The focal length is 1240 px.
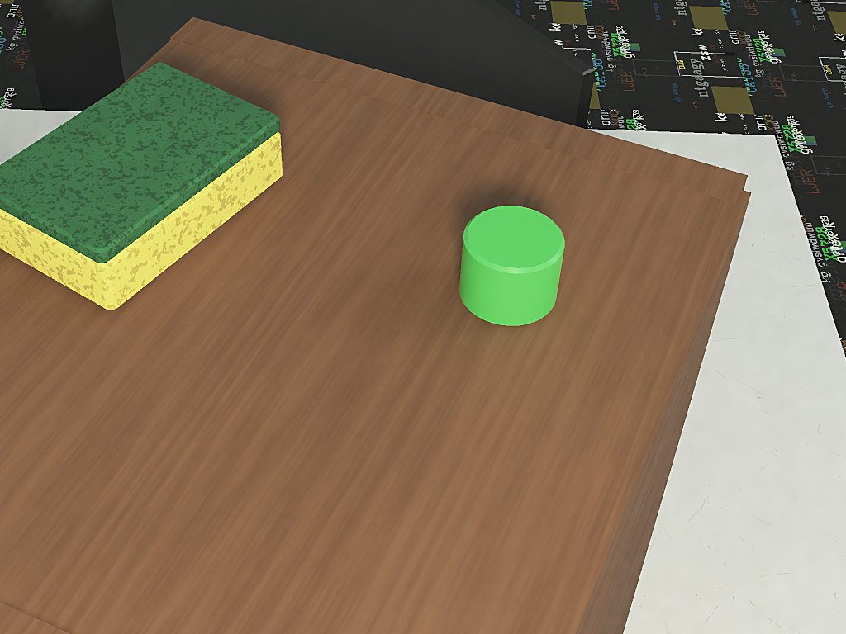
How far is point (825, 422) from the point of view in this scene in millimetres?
1022

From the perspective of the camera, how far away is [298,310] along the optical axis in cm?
39.7

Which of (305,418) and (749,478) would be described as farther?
(749,478)

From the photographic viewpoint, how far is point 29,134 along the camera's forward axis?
4.111 feet

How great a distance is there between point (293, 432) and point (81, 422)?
6.2 cm

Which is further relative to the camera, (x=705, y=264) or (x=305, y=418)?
(x=705, y=264)

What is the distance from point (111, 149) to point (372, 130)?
0.10 metres

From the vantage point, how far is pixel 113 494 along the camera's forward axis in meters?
0.34

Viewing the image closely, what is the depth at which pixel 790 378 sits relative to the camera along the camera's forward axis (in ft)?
3.46

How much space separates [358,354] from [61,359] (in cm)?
9.0

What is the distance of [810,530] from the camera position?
3.101 feet

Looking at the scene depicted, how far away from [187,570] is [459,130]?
0.21m

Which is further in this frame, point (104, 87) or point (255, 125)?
point (104, 87)

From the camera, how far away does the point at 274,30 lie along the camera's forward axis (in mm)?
792

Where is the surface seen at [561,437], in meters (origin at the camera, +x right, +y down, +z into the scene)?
(0.041, 0.036, 0.364)

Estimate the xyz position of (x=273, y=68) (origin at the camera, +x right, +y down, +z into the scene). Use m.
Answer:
(-0.059, -0.099, 0.491)

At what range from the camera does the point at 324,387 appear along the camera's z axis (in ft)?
1.23
